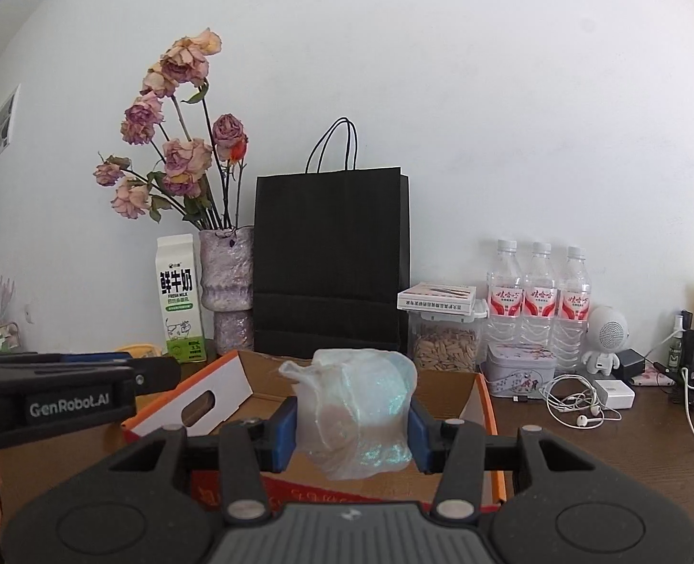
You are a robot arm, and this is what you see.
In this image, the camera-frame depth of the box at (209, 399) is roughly 15.7 inches.
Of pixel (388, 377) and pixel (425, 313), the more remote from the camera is pixel (425, 313).
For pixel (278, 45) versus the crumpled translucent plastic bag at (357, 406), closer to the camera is the crumpled translucent plastic bag at (357, 406).
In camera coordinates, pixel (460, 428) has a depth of 3.5 inches.
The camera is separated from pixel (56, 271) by 38.2 inches.
